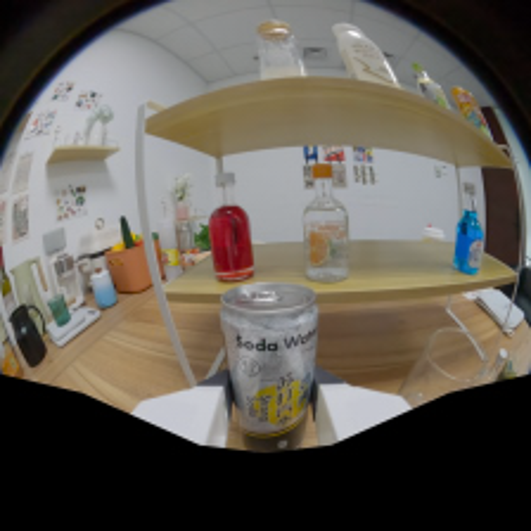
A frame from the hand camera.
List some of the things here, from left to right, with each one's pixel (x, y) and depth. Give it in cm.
- light blue bottle: [103, 288], 47.1 cm
- orange container: [129, 269], 55.2 cm
- white plastic bottle: [167, 226], 62.8 cm
- glass jar: [183, 228], 61.4 cm
- red liquid bottle: [228, 226], 17.2 cm
- clear glass bottle: [325, 219], 15.1 cm

